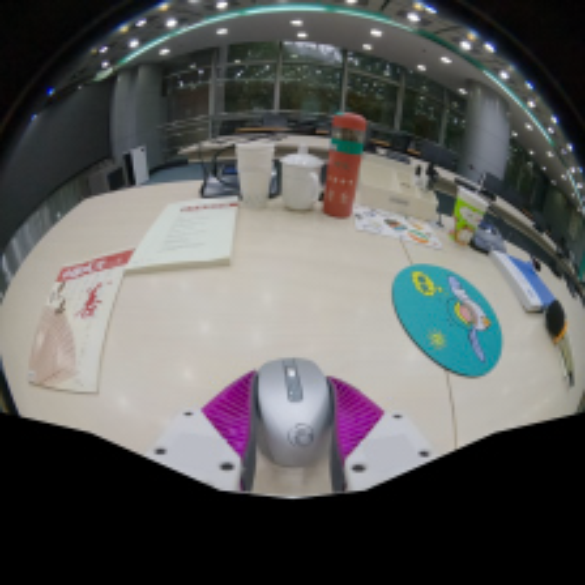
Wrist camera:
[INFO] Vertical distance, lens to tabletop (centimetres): 20.0
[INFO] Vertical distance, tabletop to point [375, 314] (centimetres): 0.0
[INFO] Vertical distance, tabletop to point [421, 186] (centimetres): 7.9
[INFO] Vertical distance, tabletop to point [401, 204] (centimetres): 2.6
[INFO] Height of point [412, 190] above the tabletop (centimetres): 6.1
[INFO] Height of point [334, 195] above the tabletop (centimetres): 4.9
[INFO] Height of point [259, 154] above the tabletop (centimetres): 12.3
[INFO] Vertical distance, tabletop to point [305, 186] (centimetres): 6.3
